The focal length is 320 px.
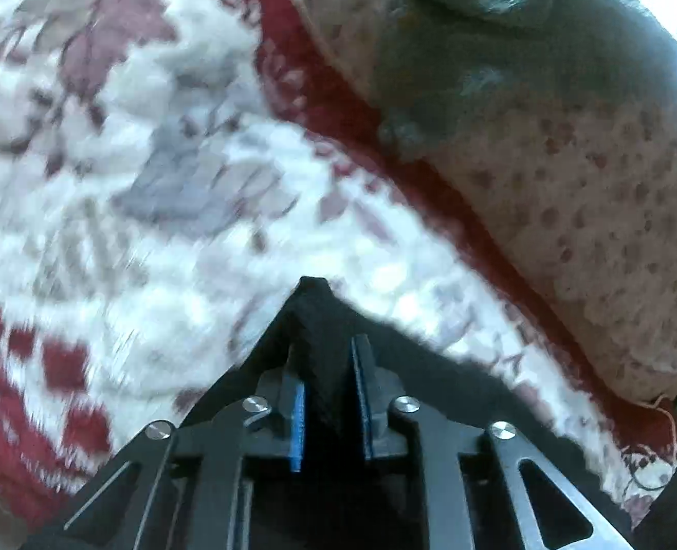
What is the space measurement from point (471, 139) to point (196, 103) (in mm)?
327

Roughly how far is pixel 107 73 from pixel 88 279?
14.6 centimetres

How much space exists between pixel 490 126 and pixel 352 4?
254 millimetres

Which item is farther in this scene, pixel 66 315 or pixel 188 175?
pixel 188 175

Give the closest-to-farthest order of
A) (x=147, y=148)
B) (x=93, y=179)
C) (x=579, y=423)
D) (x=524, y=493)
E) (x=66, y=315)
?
(x=524, y=493)
(x=66, y=315)
(x=93, y=179)
(x=147, y=148)
(x=579, y=423)

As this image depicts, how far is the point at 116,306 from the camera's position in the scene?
130 millimetres

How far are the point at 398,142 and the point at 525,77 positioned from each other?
0.202 metres

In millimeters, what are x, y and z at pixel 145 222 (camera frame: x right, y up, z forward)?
(-116, 31, 163)

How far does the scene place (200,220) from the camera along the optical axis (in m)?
0.180

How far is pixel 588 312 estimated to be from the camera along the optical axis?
399mm

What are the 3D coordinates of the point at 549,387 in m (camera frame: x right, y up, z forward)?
(0.240, -0.127, 0.284)

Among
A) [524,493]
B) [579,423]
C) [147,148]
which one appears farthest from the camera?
[579,423]

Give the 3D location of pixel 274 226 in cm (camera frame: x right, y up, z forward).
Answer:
(-4.2, 3.2, 20.4)

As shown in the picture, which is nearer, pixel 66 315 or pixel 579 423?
pixel 66 315

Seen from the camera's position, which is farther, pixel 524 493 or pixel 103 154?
pixel 103 154

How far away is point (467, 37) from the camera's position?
292 mm

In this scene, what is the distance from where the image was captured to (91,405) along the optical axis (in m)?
0.100

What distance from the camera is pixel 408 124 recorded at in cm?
33.9

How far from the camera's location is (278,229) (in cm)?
20.4

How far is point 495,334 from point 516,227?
196 millimetres

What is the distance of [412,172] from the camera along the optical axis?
357 mm

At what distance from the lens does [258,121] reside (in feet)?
0.919

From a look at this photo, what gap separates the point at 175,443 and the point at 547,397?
350 millimetres
